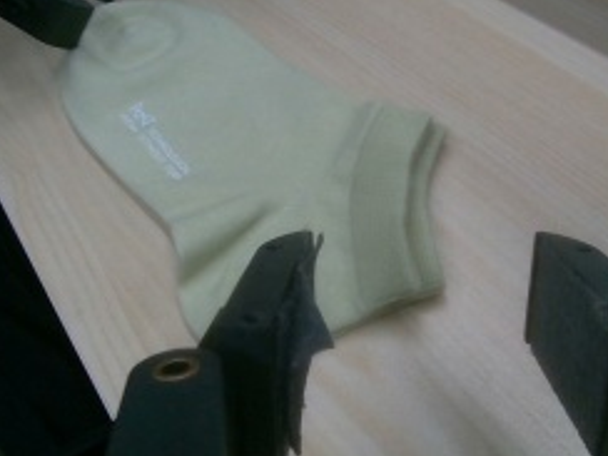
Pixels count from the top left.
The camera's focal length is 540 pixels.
Operator: Tell me the distance from the viewpoint to the surface at (459, 237). In cm, please. Leave out the unit.
Robot: 16.5
Operator: Checking: how far is the cuff located at (394, 213) from my camera right now, in cm? Leave out the unit.
Robot: 17.5
Operator: I want to know how far the surface at (6, 342) is from the camera. In cm, please. Leave out the unit.
Robot: 29.9
Operator: Estimate how far the surface at (85, 247) lies from the cuff located at (394, 213) in the physical scene. In cm, please. Leave out the unit.
Robot: 10.5
